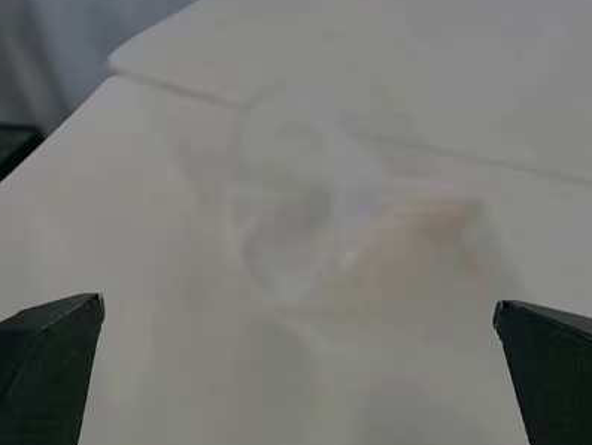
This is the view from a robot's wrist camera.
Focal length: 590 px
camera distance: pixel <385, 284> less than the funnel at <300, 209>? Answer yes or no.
Yes
